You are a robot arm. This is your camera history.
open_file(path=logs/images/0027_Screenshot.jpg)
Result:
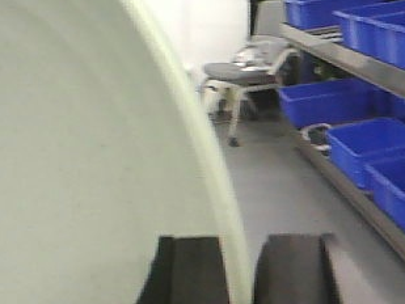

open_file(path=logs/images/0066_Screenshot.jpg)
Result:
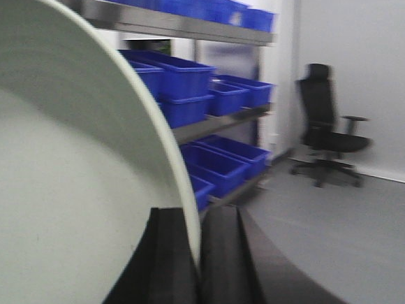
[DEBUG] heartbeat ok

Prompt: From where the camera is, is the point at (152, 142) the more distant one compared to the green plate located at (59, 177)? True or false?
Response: False.

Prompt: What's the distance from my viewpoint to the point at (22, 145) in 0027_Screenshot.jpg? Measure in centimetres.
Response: The camera is 15.1 centimeters from the point at (22, 145) in 0027_Screenshot.jpg.

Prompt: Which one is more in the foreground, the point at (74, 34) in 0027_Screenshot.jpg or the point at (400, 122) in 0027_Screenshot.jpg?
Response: the point at (74, 34) in 0027_Screenshot.jpg

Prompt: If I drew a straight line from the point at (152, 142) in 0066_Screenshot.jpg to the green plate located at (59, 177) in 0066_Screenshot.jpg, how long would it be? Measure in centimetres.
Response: ~5.7 centimeters

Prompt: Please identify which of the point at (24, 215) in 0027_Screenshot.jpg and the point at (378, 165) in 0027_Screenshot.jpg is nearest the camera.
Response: the point at (24, 215) in 0027_Screenshot.jpg

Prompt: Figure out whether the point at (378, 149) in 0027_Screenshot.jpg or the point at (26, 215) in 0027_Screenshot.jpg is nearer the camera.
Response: The nearer one is the point at (26, 215) in 0027_Screenshot.jpg.

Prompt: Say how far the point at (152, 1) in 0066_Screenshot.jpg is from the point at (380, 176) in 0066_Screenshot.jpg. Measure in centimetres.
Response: Just about 279.2 centimeters.

